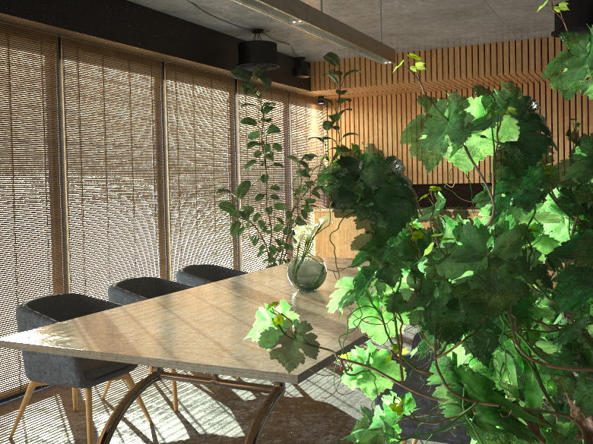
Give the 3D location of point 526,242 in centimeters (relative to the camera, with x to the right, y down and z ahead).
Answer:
(23, 2, 68)

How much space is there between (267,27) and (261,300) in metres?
4.09

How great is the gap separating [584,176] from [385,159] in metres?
0.27

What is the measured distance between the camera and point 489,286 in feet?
2.20

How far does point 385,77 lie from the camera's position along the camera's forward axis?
944 cm

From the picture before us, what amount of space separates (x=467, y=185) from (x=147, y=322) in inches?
290

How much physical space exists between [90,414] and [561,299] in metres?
4.29

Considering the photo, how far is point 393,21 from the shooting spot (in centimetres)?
745

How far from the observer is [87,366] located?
4603mm

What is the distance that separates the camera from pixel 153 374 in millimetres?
4045

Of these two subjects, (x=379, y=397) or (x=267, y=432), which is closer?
(x=379, y=397)

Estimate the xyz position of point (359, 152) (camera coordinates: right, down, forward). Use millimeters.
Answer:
(89, -98, 951)

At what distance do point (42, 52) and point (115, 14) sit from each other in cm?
82

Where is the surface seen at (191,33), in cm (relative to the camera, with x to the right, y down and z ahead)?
(-115, -206, 731)

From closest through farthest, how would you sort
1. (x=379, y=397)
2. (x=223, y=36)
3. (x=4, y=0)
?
(x=379, y=397) < (x=4, y=0) < (x=223, y=36)

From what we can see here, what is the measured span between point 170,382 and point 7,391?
131 cm

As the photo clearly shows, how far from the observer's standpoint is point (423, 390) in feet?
11.0

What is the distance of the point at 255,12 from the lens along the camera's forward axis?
22.8ft

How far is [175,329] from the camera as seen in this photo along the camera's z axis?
3762 mm

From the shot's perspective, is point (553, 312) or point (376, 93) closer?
point (553, 312)

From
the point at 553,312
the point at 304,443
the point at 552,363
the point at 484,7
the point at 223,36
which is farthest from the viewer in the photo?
the point at 223,36

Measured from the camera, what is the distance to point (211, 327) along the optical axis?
379cm

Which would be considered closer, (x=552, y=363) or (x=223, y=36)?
(x=552, y=363)
